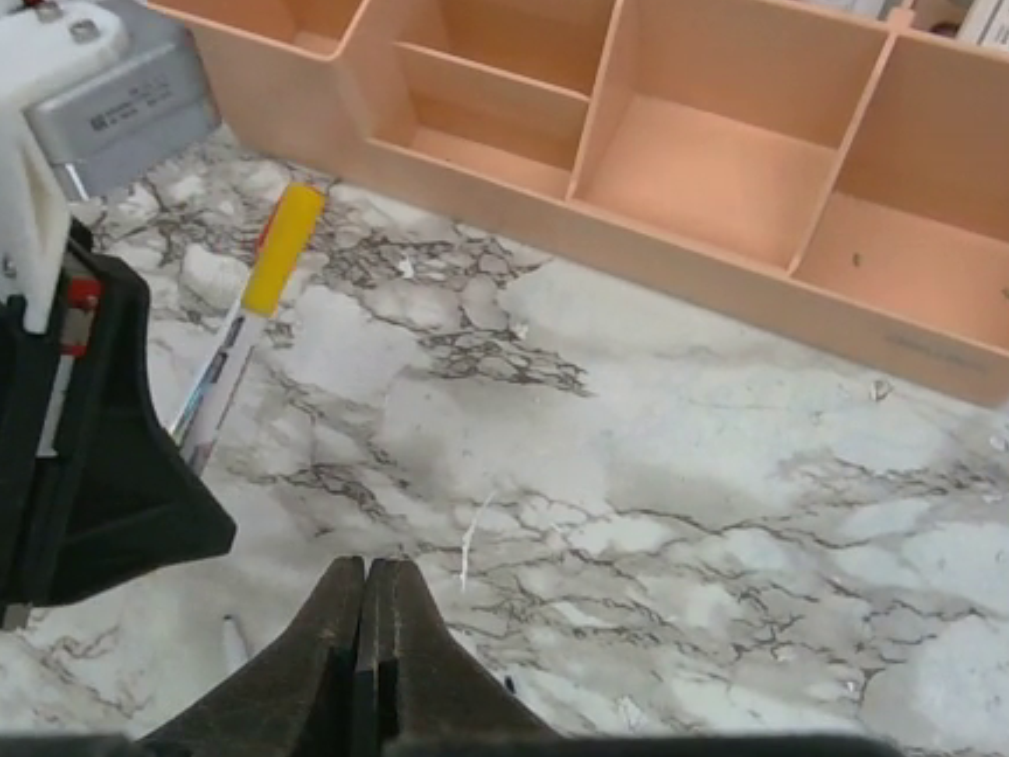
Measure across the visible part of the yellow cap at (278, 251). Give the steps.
Actual size: about 5.5 cm
Endpoints: (252, 309), (308, 188)
Apparent size = sqrt((308 - 252)^2 + (309 - 188)^2) = 133 px
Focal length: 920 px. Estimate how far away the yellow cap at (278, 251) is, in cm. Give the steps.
Depth = focal length * actual size / apparent size = 920 * 5.5 / 133 = 38.0 cm
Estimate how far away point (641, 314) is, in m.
0.350
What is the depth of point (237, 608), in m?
0.355
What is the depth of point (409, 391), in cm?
36.2
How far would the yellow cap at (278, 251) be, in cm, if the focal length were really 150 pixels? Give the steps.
Depth = focal length * actual size / apparent size = 150 * 5.5 / 133 = 6.2 cm
